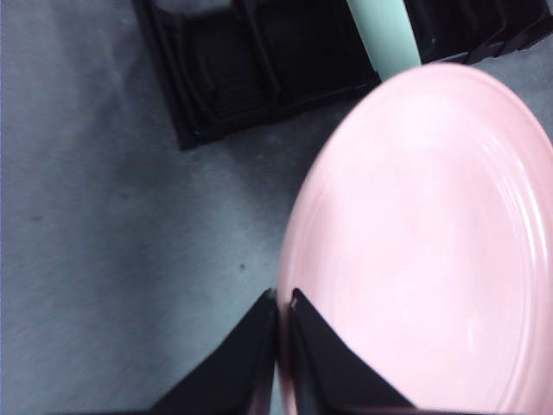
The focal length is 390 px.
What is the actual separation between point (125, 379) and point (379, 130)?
298 mm

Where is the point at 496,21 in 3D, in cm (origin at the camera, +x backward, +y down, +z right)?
(-34.9, -16.6, 18.9)

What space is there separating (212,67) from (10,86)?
6.87 inches

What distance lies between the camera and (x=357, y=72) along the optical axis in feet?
1.191

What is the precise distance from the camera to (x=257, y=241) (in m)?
0.364

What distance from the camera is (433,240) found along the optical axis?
198mm

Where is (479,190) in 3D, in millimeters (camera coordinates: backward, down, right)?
(-209, -9, 104)

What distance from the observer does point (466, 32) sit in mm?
392

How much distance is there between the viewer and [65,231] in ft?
1.107

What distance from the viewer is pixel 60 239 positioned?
0.336 m

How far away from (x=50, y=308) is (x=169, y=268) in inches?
3.94

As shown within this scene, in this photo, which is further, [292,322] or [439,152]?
[439,152]

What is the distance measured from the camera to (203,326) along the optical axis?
1.142 feet

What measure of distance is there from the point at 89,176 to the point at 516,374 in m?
0.345

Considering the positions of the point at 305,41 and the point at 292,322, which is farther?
the point at 305,41

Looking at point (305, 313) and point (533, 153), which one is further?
point (533, 153)

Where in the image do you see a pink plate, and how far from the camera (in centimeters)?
[431,251], 19.7 centimeters

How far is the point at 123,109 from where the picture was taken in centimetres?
35.5
